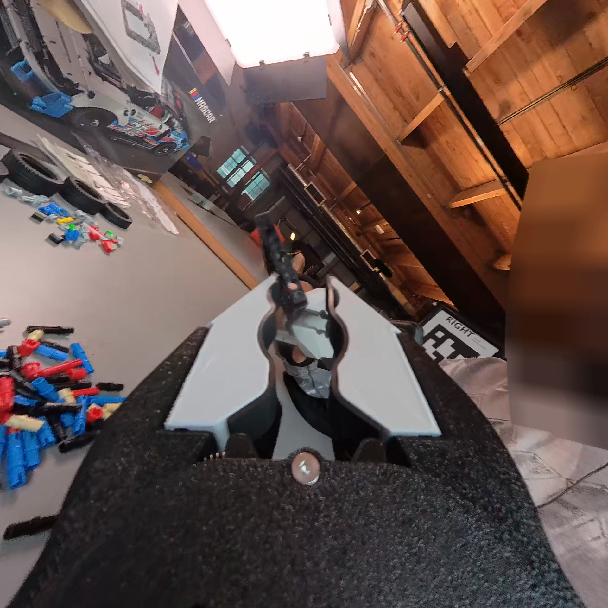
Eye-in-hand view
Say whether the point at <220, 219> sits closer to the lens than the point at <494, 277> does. yes
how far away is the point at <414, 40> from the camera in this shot about 2511 mm
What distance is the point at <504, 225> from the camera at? about 3625 mm
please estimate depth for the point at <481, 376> about 392 mm
